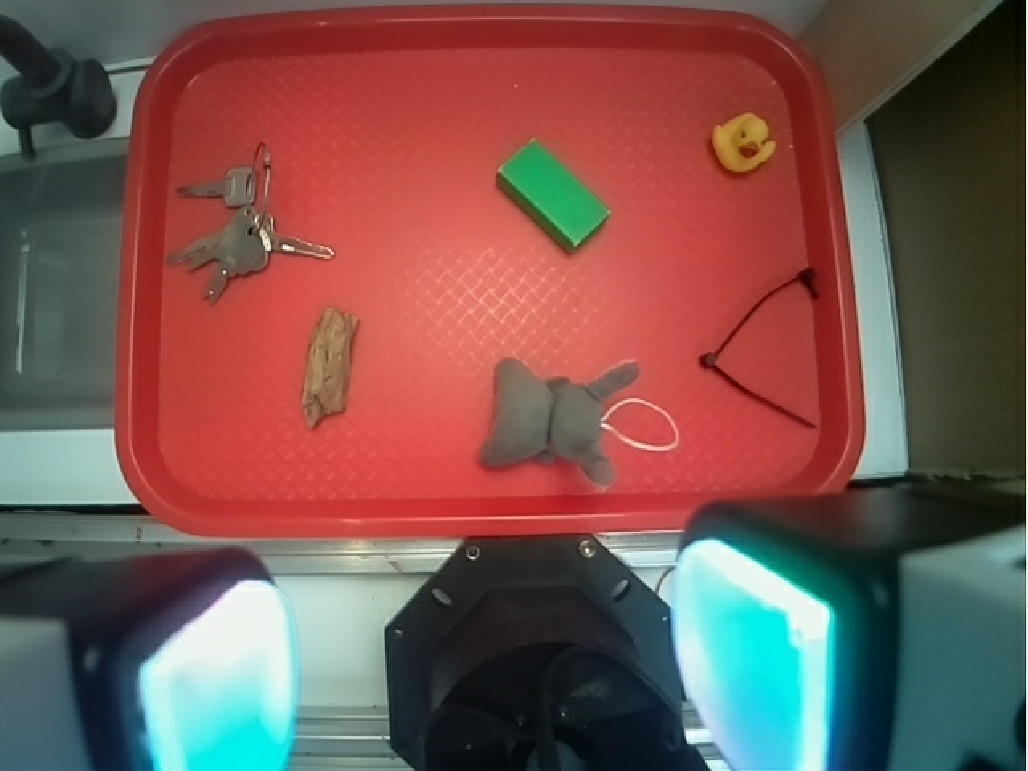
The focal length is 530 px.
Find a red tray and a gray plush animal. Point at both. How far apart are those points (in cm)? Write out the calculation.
Red tray: at (484, 506), depth: about 29.1 cm
Gray plush animal: at (551, 418), depth: about 26.9 cm
Gap across the image: about 6.0 cm
Depth gap = 29.1 - 26.9 = 2.2 cm
Straight-line distance = sqrt(gap across the image^2 + depth gap^2) = sqrt(6.0^2 + 2.2^2) = 6.4 cm
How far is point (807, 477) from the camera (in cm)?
30.0
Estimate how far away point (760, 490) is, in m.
0.303
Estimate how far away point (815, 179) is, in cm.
31.0
